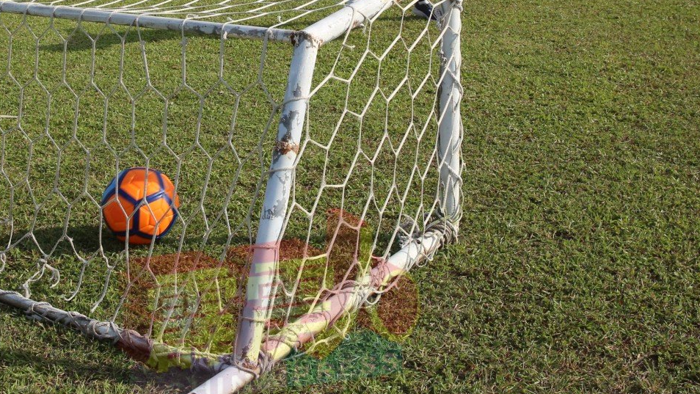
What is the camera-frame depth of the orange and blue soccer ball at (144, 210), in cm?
321.9
